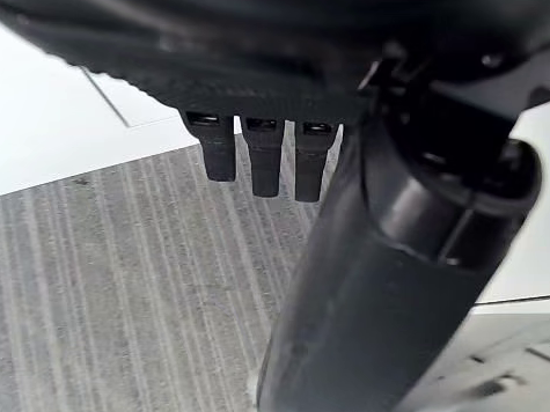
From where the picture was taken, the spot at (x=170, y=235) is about 63.6cm away.
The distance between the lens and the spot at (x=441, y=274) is 5.2cm.
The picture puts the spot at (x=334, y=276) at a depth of 6.1cm.
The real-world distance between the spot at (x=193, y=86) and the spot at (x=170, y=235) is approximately 59.5cm.
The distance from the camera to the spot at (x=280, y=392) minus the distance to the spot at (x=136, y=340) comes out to -50.8cm.
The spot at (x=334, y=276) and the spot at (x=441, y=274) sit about 1.8cm from each other.
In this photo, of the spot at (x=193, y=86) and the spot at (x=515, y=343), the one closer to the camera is the spot at (x=193, y=86).
